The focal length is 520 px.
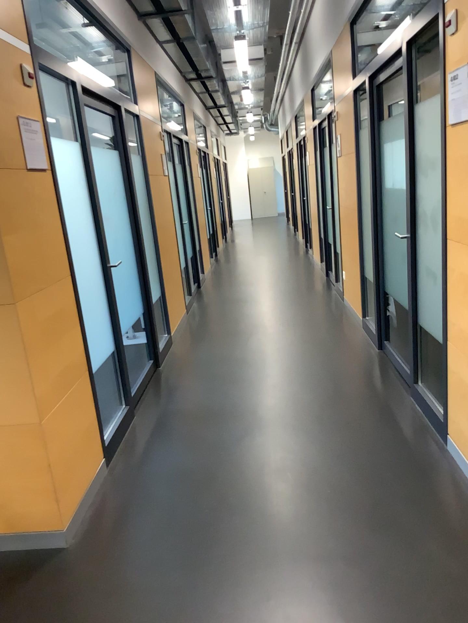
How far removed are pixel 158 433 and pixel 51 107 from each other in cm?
189

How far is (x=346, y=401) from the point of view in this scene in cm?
332

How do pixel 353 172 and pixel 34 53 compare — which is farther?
pixel 353 172

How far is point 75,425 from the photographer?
2.45 metres

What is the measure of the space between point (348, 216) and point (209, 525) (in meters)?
3.31

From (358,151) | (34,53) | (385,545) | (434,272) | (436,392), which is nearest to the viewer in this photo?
(385,545)

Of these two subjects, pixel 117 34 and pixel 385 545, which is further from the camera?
pixel 117 34

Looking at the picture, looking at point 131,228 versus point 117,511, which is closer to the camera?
point 117,511

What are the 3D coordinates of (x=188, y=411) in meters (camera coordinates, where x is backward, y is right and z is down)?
(-3.41, -0.31, 0.67)

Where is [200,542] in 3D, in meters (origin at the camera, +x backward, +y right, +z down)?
(-2.15, -0.15, 0.97)

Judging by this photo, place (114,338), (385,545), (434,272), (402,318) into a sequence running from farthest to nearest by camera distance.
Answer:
1. (402,318)
2. (114,338)
3. (434,272)
4. (385,545)

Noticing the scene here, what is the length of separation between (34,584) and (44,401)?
70cm

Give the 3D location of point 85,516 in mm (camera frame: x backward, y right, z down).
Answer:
(-2391, -690, 953)

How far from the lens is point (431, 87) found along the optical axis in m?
2.36

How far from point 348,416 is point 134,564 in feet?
5.12

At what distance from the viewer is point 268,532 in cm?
217

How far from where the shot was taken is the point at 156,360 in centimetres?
429

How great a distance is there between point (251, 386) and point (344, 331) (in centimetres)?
145

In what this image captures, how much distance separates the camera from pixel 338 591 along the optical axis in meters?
1.82

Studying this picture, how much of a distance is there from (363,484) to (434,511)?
0.34 m

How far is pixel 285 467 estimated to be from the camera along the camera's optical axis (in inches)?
104

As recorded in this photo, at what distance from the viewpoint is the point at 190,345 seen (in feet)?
15.5

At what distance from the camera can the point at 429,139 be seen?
2.49 m
